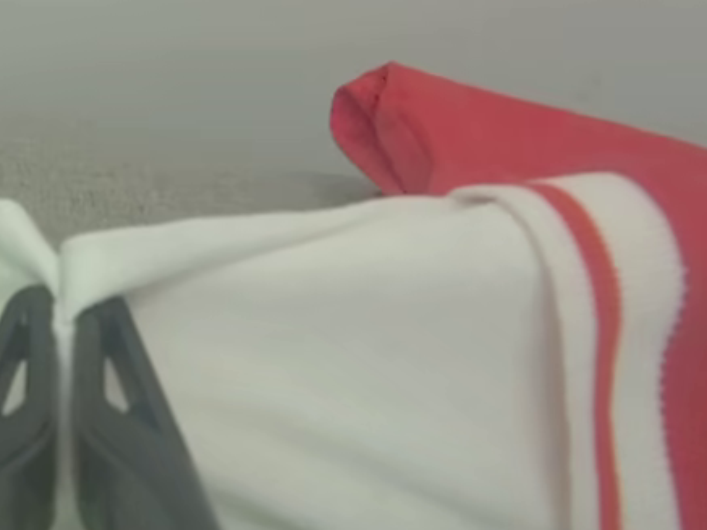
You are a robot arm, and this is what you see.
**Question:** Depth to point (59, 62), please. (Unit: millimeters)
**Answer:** 363mm

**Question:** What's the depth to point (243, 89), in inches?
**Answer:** 15.6in

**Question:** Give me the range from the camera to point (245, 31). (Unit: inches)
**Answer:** 14.8in

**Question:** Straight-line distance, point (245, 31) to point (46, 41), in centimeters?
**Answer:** 9.5cm

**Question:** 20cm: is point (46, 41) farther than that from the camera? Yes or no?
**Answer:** yes

